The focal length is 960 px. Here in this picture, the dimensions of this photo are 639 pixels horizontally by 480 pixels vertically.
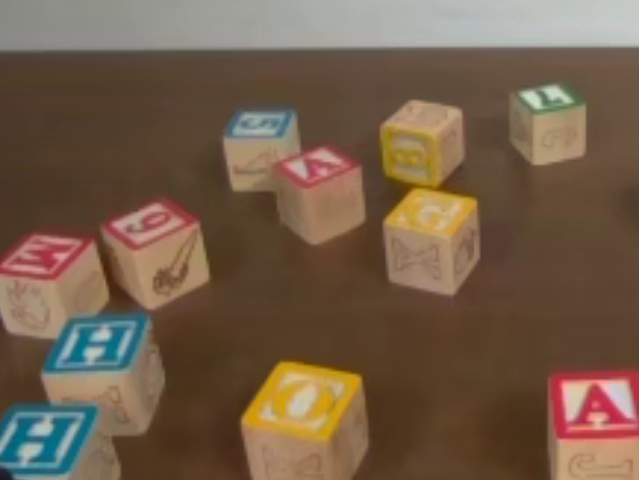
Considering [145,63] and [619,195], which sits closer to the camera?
[619,195]

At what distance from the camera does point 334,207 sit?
44.4 centimetres

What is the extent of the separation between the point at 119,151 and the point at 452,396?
266 millimetres

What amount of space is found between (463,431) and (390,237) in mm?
95

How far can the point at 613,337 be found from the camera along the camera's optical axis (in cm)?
36.4

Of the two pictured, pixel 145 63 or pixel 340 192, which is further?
pixel 145 63

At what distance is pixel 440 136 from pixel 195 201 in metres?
0.12

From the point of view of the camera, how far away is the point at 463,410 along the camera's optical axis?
1.132ft

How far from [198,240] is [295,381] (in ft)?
0.38

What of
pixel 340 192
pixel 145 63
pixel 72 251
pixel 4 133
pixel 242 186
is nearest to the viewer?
pixel 72 251

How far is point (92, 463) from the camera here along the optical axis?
12.56 inches

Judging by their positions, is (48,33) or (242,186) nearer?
(242,186)

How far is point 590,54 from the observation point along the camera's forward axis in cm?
58.4

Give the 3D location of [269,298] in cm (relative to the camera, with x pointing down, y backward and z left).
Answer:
(2.4, -41.4, 1.9)

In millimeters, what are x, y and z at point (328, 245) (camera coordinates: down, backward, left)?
(2, -442, -6)

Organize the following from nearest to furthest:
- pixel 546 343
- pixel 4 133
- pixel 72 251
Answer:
pixel 546 343 → pixel 72 251 → pixel 4 133

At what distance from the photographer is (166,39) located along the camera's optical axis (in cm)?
64.7

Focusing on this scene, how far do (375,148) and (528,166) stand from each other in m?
0.08

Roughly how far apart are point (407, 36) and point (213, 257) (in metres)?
0.24

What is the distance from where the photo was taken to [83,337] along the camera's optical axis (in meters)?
0.36

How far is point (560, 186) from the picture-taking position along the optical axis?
0.46 metres

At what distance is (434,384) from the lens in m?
0.36

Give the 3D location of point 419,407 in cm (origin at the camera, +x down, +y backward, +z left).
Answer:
(6.0, -35.0, -3.7)
